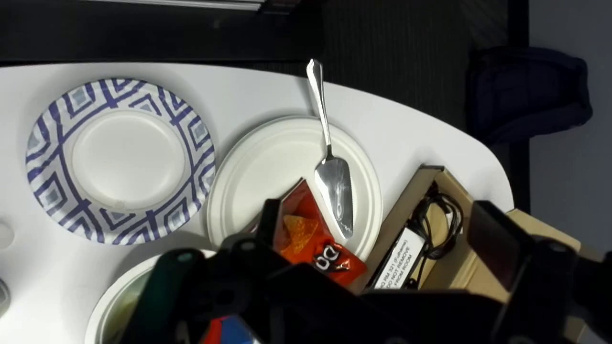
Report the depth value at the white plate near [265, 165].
15 in
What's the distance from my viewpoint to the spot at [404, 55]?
52 in
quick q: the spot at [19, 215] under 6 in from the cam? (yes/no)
no
